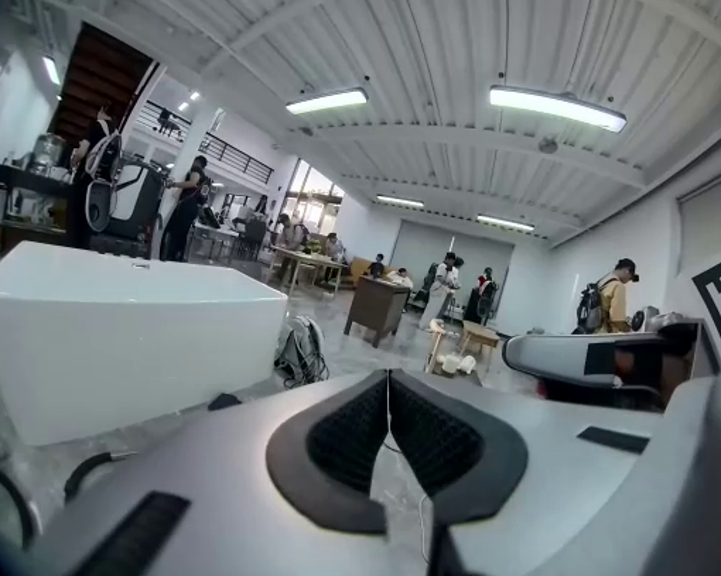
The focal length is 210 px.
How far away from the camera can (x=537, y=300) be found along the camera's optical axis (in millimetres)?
3866

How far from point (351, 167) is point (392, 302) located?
340.8 cm

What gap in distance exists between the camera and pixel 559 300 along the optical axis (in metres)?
3.416

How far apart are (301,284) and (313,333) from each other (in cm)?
340.9

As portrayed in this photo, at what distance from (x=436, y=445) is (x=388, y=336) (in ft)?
9.940

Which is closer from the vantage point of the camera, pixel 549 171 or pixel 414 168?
pixel 549 171

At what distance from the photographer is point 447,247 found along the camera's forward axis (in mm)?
4492

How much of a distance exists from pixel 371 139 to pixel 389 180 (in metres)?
1.892

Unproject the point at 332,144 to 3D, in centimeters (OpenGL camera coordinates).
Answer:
(-54.9, 253.9, -335.2)

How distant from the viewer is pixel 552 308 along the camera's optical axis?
3621mm

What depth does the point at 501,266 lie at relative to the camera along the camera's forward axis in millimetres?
4169

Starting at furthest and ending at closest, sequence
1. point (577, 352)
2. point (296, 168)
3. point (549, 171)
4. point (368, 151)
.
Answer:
point (296, 168)
point (368, 151)
point (549, 171)
point (577, 352)

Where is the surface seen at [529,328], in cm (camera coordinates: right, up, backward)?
(376.7, -99.7, -397.5)

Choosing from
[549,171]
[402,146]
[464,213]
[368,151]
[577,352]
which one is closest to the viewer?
[577,352]

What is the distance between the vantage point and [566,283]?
10.791 ft

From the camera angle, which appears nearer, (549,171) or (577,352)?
(577,352)

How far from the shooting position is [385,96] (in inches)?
77.51

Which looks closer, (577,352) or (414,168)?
(577,352)

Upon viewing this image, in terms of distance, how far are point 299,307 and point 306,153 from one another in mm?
3074

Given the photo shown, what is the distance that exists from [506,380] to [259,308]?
2.859 m

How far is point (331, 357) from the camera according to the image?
1973mm

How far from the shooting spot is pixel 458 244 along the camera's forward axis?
14.794 feet

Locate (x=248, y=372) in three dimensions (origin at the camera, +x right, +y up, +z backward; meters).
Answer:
(-0.680, -0.511, -1.213)
